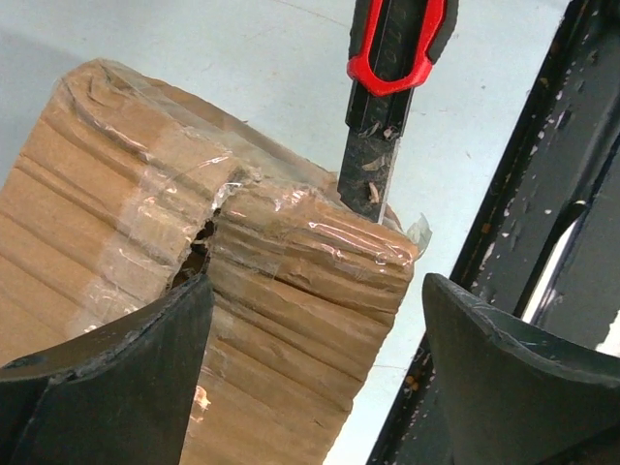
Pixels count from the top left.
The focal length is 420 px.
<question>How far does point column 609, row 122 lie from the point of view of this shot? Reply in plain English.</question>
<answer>Point column 609, row 122 sits about 13 inches away.</answer>
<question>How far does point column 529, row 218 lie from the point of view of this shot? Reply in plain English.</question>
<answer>Point column 529, row 218 sits about 13 inches away.</answer>
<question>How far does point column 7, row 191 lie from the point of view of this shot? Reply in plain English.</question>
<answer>Point column 7, row 191 sits about 6 inches away.</answer>
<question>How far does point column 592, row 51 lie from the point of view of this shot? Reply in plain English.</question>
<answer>Point column 592, row 51 sits about 12 inches away.</answer>
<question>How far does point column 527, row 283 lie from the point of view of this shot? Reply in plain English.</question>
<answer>Point column 527, row 283 sits about 13 inches away.</answer>
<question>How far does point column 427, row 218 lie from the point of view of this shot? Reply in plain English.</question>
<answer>Point column 427, row 218 sits about 13 inches away.</answer>
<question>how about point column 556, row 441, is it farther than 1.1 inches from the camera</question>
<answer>yes</answer>
